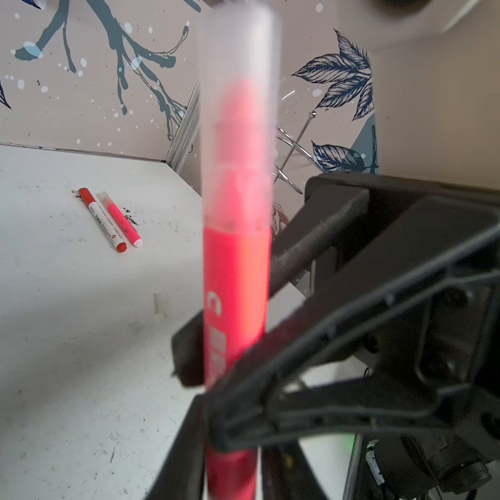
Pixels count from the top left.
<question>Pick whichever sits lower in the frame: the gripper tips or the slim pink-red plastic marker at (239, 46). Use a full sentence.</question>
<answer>The gripper tips are lower in the frame.</answer>
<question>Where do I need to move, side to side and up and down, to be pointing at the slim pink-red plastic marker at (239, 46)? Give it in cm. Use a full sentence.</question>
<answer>You point straight at the slim pink-red plastic marker at (239, 46) after moving 0.2 centimetres right and 9.5 centimetres up.</answer>
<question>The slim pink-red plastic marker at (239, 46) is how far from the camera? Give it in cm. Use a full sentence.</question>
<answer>From where the picture was taken, the slim pink-red plastic marker at (239, 46) is about 5.0 centimetres away.</answer>
